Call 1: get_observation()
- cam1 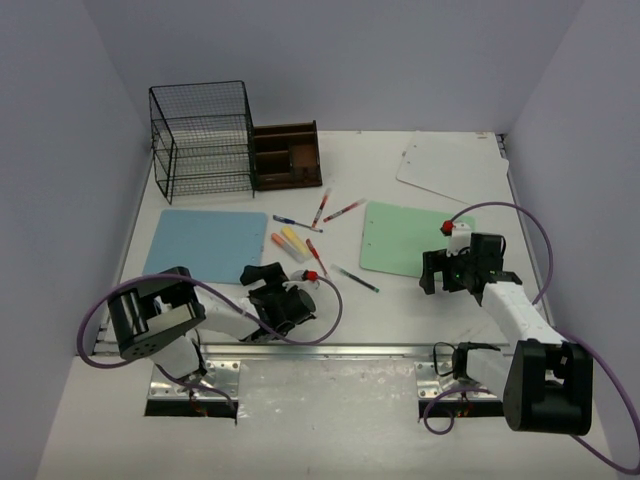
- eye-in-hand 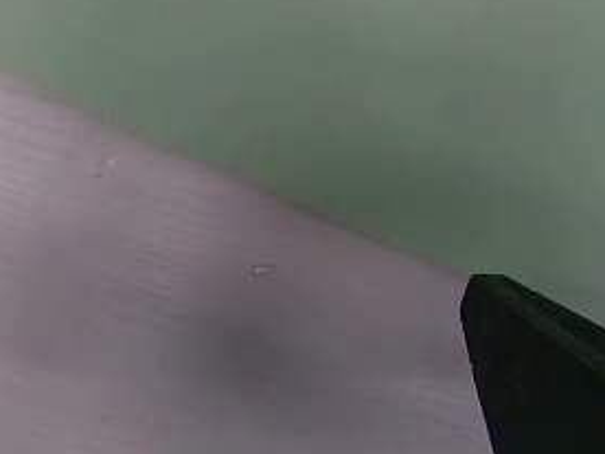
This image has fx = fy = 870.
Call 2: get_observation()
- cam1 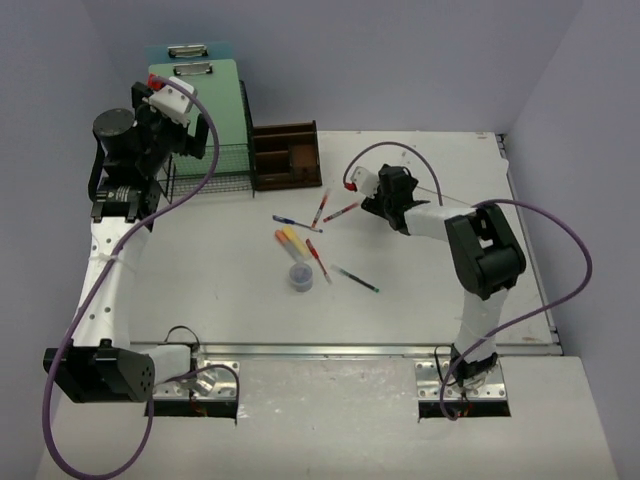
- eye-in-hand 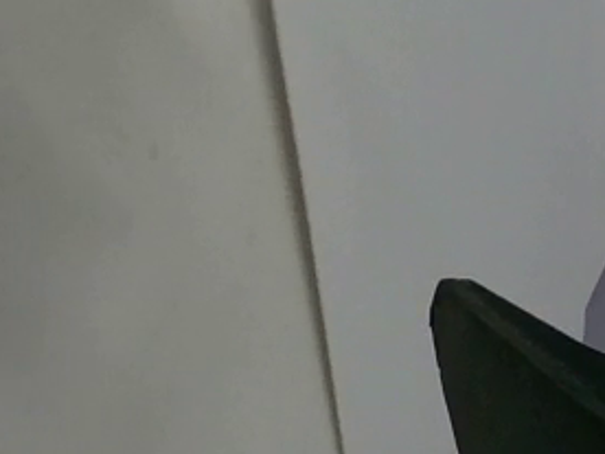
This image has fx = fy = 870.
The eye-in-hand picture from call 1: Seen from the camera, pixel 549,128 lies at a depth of seven inches.
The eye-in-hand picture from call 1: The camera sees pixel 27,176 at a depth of seven inches.
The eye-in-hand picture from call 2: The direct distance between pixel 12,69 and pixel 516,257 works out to twelve inches.
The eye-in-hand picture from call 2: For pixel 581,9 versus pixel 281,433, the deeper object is pixel 581,9.
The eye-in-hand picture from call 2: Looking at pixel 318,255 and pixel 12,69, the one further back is pixel 318,255.
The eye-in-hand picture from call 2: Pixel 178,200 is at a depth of nine inches.
